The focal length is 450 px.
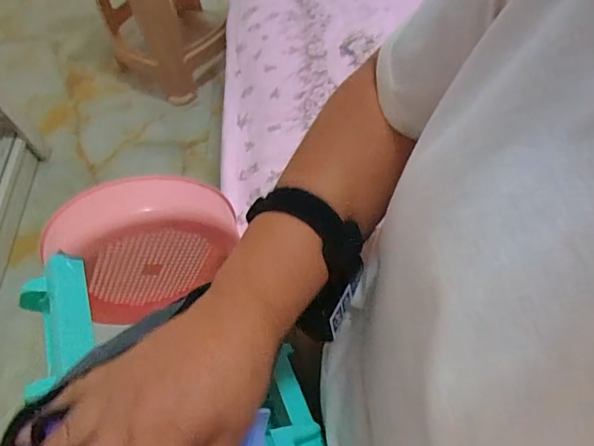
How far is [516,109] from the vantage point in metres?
0.18

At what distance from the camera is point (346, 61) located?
75.5cm

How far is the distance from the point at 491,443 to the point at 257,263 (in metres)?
0.15

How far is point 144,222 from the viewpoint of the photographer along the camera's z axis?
1.152ft

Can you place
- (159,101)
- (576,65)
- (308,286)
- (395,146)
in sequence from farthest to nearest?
1. (159,101)
2. (395,146)
3. (308,286)
4. (576,65)

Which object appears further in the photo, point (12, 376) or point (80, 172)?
point (80, 172)

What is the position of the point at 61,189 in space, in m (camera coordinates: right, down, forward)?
(-0.698, -0.100, 1.318)

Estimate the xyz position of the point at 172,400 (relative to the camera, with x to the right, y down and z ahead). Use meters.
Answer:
(-0.060, 0.086, 0.217)

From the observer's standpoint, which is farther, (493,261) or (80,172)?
(80,172)

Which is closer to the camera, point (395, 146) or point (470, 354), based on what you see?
point (470, 354)

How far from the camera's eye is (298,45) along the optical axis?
2.534 feet

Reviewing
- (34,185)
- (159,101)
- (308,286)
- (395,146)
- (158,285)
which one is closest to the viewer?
(308,286)

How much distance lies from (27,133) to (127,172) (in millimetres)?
280

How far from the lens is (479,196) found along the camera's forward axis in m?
0.18

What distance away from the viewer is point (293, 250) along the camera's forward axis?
10.43 inches

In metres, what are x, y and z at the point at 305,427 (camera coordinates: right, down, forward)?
(0.006, 0.151, 0.329)

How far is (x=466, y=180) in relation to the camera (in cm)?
19.0

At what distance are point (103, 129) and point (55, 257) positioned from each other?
44.72 inches

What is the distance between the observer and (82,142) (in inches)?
52.48

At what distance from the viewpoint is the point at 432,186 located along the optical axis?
0.21 meters

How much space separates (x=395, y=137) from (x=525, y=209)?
144 mm

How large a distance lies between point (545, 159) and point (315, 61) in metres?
0.64

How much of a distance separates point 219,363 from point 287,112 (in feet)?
1.77
